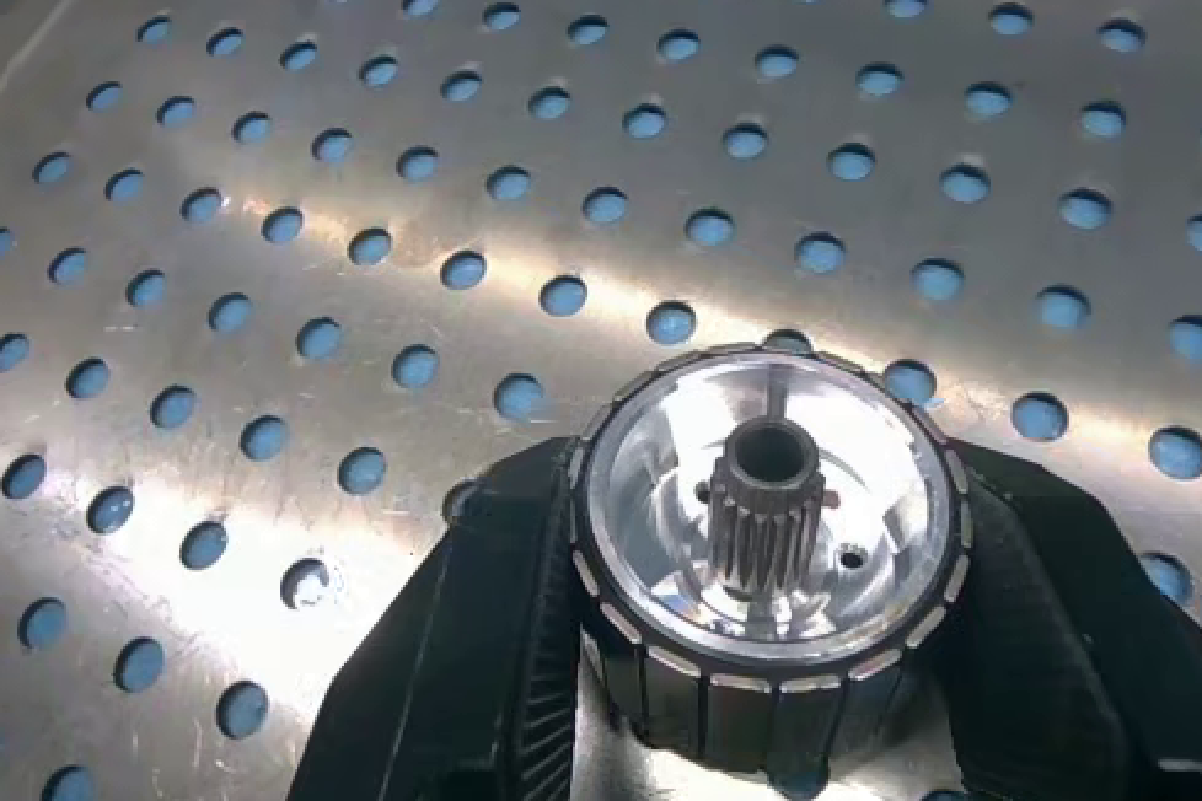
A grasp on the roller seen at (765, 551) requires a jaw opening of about 3 centimeters.
